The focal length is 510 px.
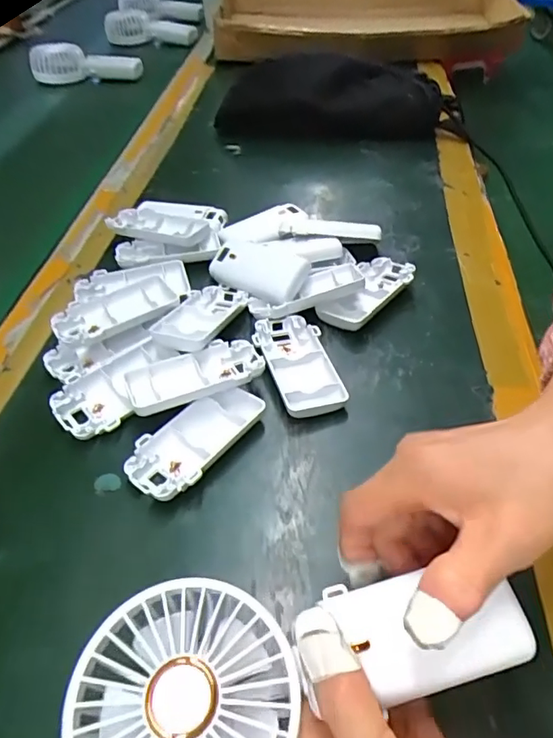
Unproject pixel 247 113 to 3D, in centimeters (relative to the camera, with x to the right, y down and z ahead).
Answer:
(-3.8, -33.8, 68.0)

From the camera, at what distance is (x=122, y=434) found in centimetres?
35.2

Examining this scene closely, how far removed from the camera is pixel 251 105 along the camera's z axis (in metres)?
0.666

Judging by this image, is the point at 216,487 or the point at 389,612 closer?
the point at 389,612

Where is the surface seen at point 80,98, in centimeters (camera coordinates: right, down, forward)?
(-35.9, -49.6, 93.9)

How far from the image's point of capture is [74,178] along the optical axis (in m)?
0.930

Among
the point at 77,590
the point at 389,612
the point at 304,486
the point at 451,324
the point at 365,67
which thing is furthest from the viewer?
the point at 365,67

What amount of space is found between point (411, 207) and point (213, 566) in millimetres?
426

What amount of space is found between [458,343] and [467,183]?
26.4 cm

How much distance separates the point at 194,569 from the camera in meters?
0.287

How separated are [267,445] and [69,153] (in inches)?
31.36

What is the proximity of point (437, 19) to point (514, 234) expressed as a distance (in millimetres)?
480

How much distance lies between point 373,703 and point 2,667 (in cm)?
18.9

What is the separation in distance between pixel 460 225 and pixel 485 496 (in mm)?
394

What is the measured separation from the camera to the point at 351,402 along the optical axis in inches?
14.29

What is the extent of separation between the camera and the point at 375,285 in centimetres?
45.8

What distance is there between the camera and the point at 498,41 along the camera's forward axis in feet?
3.104

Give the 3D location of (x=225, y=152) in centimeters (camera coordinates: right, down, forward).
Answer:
(-6.8, -28.7, 68.1)

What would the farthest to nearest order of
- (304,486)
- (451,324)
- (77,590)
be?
1. (451,324)
2. (304,486)
3. (77,590)

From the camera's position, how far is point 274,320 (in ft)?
1.342

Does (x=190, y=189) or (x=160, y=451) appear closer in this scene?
(x=160, y=451)

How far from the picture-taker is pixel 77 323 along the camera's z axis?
0.405 metres

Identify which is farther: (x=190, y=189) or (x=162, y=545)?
(x=190, y=189)
